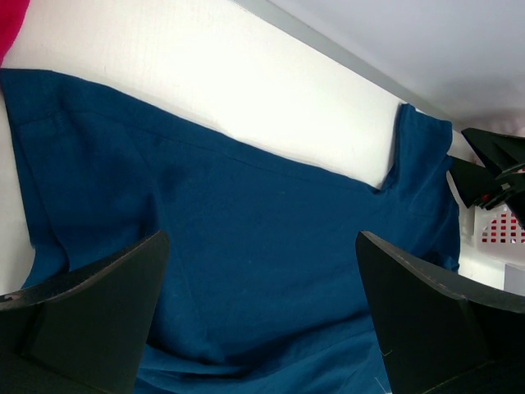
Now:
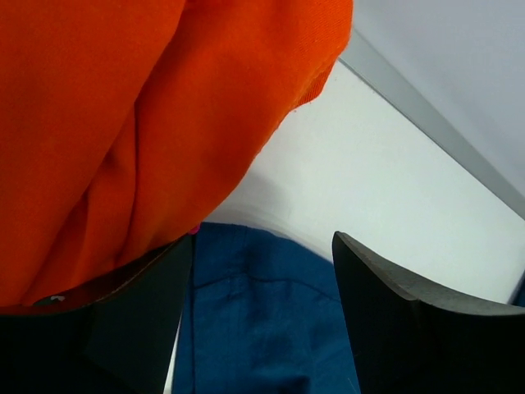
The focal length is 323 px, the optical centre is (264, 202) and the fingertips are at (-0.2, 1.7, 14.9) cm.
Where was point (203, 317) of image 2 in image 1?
[35, 153]
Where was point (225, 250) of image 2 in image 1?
[36, 91]
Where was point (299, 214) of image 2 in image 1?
[110, 65]
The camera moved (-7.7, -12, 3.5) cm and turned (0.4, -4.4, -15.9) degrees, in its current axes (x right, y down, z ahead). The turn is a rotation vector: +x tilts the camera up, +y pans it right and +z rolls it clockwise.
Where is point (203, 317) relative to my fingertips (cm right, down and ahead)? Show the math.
Match in image 1: (35, 153)
Lens distortion: small
Without the rotation = (35, 153) rotated by (-0.4, 4.4, 15.9) degrees = (91, 103)
Shift in y = 103 - 317 = -214 px
Pixels from centre = 103 - 202 = -99 px
Depth = (focal length * move down - pixels from centre * move ahead) / shift = (323 * (-12) - (-99) * 3.5) / (-214) = (-3876 - (-346.5)) / (-214) = -3529.5 / (-214) = 16.5 cm
Right of the camera = (x - centre x) * depth / focal length = (203 - 264) * 16.5 / 323 = -3.1 cm
Down from the camera = (y - centre y) * depth / focal length = (317 - 202) * 16.5 / 323 = 5.9 cm
From the fingertips = (right, down, depth) - fingertips = (-3.1, 5.9, 16.5) - (-0.2, 1.7, 14.9) = (-2.9, 4.2, 1.6) cm
Is that point where the fingertips would close? no
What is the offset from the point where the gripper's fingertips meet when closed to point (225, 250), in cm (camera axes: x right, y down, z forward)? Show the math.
Match in image 1: (36, 91)
Lens distortion: small
Without the rotation = (36, 91) rotated by (-0.4, 4.4, 15.9) degrees = (108, 46)
Shift in y = 46 - 250 = -204 px
Pixels from centre = 46 - 202 = -156 px
Depth = (focal length * move down - pixels from centre * move ahead) / shift = (323 * (-12) - (-156) * 3.5) / (-204) = (-3876 - (-546)) / (-204) = -3330 / (-204) = 16.3 cm
Right of the camera = (x - centre x) * depth / focal length = (225 - 264) * 16.3 / 323 = -2.0 cm
Down from the camera = (y - centre y) * depth / focal length = (250 - 202) * 16.3 / 323 = 2.4 cm
From the fingertips = (right, down, depth) - fingertips = (-2.0, 2.4, 16.3) - (-0.2, 1.7, 14.9) = (-1.8, 0.7, 1.4) cm
Is that point where the fingertips would close? maybe
